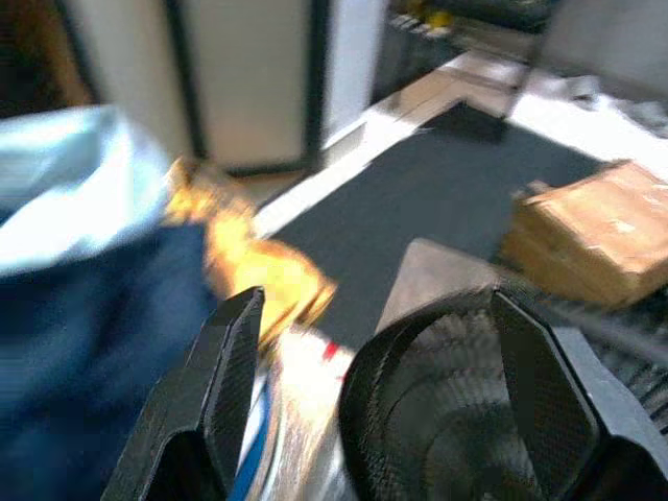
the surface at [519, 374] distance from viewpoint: 98 millimeters
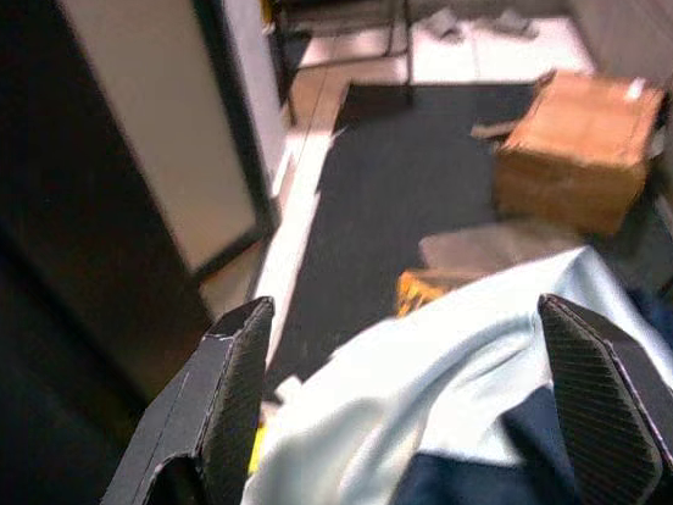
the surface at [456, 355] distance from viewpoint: 239 millimeters
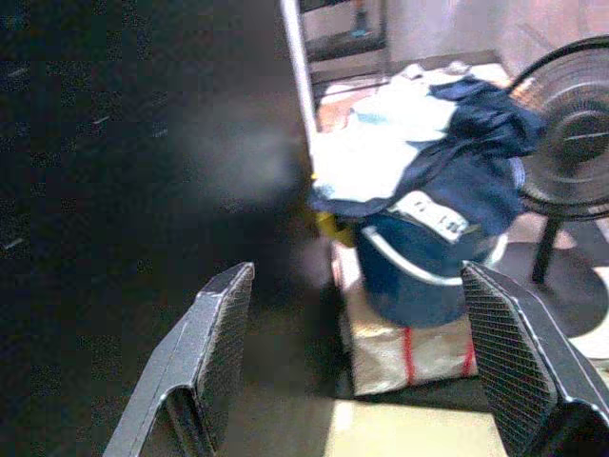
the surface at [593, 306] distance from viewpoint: 911 millimeters
